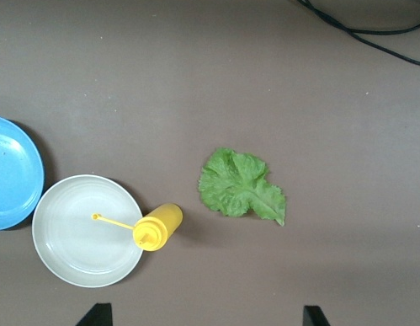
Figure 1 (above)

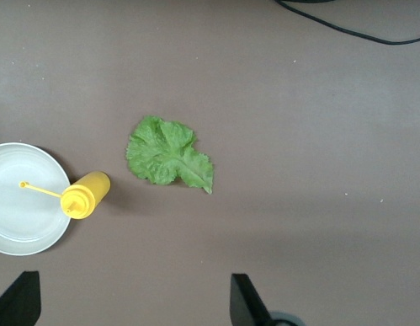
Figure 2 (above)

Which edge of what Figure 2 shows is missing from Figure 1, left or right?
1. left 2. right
2
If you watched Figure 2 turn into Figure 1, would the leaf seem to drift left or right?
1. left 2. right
2
